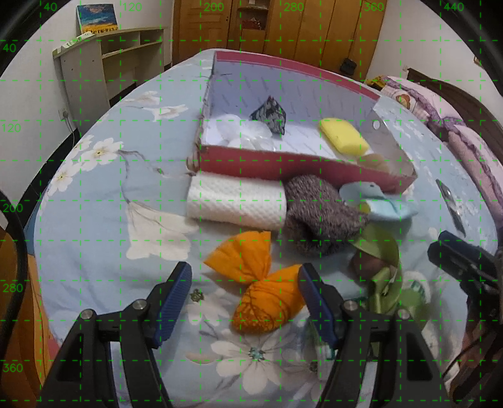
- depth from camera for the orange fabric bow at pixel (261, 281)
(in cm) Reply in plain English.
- In this image, the depth of the orange fabric bow at pixel (261, 281) is roughly 11.3 cm.
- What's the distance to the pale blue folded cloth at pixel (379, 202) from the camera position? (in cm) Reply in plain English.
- The z-distance from the camera to the pale blue folded cloth at pixel (379, 202) is 15.4 cm.
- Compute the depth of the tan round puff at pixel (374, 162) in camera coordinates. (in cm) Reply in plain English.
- The tan round puff at pixel (374, 162) is at a depth of 20.4 cm.
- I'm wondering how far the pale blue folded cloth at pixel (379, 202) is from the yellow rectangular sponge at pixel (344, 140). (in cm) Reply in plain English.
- Going straight from the yellow rectangular sponge at pixel (344, 140) to the pale blue folded cloth at pixel (379, 202) covers 12.0 cm.
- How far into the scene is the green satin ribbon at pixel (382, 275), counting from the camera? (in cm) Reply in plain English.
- By my estimate, the green satin ribbon at pixel (382, 275) is 10.6 cm from the camera.
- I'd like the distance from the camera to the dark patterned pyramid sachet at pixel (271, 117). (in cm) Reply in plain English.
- In this image, the depth of the dark patterned pyramid sachet at pixel (271, 117) is roughly 22.7 cm.
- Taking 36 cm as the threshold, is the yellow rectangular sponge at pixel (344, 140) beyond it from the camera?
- No.
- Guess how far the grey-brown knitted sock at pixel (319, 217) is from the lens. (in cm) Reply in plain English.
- The distance from the camera to the grey-brown knitted sock at pixel (319, 217) comes out to 12.2 cm.
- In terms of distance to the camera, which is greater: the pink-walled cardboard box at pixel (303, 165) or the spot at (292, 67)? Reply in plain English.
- Between the pink-walled cardboard box at pixel (303, 165) and the spot at (292, 67), the one lying at greater depth is the spot at (292, 67).
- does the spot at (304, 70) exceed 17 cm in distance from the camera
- Yes.
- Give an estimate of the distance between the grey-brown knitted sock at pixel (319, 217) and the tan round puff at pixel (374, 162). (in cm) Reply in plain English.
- The 3D distance between the grey-brown knitted sock at pixel (319, 217) and the tan round puff at pixel (374, 162) comes to 15.0 cm.
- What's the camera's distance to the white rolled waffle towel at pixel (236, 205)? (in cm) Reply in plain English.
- Seen from the camera, the white rolled waffle towel at pixel (236, 205) lies at a depth of 14.8 cm.
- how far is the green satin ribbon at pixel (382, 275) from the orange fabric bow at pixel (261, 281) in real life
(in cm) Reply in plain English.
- Measured point to point, the orange fabric bow at pixel (261, 281) and the green satin ribbon at pixel (382, 275) are 8.5 cm apart.
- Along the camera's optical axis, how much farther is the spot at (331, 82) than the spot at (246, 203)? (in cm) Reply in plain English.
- The extra depth of the spot at (331, 82) over the spot at (246, 203) is 9.2 cm.
